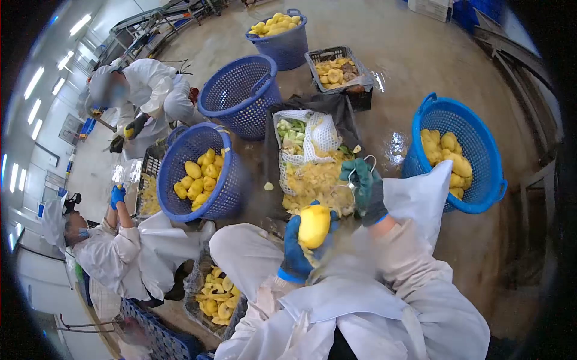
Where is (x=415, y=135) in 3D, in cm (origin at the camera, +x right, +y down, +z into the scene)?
(41.4, -15.8, 48.3)

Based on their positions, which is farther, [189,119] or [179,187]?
[189,119]

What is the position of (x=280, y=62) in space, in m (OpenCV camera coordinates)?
(-0.056, -0.841, 1.081)

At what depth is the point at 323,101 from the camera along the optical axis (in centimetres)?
65.3

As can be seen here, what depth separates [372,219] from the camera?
35.4 cm

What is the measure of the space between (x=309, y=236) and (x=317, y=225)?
0.03 metres

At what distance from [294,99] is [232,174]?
396mm

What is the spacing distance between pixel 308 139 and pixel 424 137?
0.49 m

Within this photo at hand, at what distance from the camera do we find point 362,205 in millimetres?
360

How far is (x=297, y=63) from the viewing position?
3.628 ft

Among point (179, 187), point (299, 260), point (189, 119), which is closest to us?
point (299, 260)

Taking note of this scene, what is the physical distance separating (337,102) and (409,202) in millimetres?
458

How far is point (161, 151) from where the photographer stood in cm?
94.3

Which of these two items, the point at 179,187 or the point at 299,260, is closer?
the point at 299,260

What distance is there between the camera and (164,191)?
0.75 meters

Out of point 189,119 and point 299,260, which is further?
point 189,119

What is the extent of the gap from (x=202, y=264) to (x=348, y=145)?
800mm

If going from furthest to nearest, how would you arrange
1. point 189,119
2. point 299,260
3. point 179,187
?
point 189,119
point 179,187
point 299,260

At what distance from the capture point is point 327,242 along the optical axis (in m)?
0.38

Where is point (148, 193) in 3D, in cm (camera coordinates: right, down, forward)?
(-84.2, 5.4, 88.3)

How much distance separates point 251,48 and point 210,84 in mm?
1305

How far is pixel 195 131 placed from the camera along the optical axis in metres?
0.80

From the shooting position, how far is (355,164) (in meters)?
0.37
